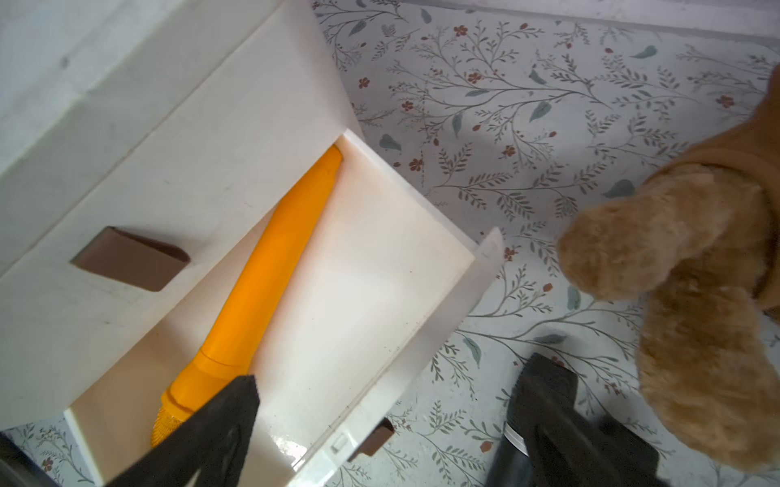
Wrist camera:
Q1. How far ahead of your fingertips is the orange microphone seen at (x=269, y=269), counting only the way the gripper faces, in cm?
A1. 10.9

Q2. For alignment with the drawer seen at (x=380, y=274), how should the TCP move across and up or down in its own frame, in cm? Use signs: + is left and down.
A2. 0.7, 3.5

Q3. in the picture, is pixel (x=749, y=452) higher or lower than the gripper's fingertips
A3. lower

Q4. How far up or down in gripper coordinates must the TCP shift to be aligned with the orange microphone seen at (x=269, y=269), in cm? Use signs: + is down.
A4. 2.2

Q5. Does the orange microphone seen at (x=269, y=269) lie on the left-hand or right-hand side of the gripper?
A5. left

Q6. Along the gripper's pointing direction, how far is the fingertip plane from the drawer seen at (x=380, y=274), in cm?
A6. 12.4

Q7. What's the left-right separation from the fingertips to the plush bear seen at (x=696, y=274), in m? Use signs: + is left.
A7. -0.228

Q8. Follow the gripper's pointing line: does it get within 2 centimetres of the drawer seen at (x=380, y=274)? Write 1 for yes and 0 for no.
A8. 0

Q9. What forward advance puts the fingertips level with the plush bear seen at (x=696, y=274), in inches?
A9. 4.3

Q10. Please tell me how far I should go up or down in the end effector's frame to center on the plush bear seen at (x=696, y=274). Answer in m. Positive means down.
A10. 0.024

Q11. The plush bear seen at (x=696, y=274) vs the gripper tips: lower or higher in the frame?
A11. higher

